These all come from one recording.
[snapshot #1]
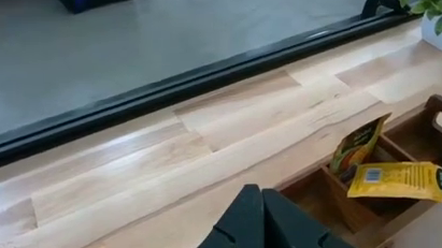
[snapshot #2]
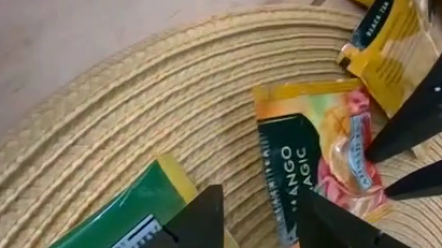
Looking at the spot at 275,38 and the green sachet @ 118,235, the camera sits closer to the green sachet @ 118,235.
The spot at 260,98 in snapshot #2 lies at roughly 13 cm from the camera.
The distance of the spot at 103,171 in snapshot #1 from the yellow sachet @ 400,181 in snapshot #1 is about 29 cm.
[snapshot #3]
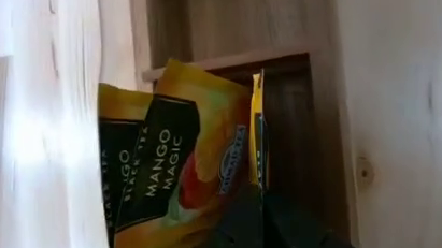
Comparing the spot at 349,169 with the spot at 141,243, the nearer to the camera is the spot at 141,243.
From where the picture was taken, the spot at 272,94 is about 16 cm away.
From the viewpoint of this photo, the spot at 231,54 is 17 cm away.
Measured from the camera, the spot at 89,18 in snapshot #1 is 244 cm away.
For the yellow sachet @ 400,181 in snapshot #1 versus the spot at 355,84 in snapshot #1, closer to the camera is the yellow sachet @ 400,181 in snapshot #1.
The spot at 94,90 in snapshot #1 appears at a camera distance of 188 cm.
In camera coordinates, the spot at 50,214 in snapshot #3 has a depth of 23 cm.
